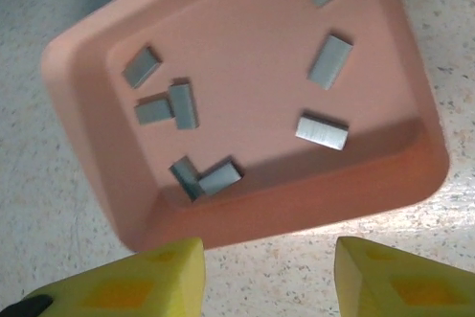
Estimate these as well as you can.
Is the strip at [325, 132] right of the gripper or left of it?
right
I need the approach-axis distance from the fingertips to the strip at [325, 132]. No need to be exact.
approximately 11 centimetres
